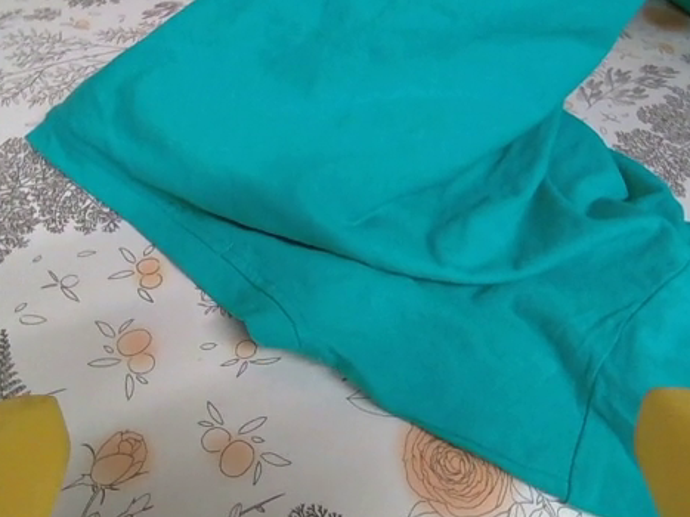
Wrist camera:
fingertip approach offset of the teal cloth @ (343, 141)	7.3 in.
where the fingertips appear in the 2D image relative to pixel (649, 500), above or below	Above.
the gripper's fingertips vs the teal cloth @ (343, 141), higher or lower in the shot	Lower.
